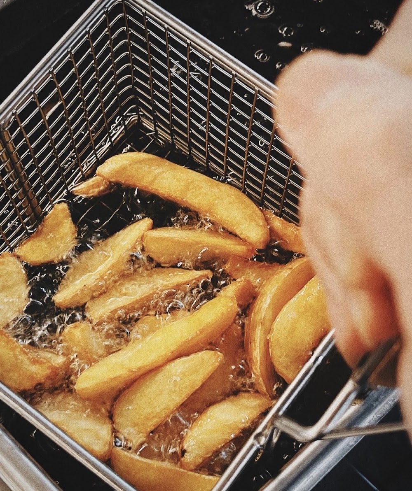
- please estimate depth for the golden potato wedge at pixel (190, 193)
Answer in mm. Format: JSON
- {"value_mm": 407}
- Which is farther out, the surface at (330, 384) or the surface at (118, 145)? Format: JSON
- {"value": "surface at (118, 145)"}
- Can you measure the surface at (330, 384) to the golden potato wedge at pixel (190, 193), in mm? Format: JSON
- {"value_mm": 126}
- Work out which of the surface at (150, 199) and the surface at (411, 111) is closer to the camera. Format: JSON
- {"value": "surface at (411, 111)"}
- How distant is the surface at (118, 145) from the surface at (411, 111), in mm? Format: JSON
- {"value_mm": 292}
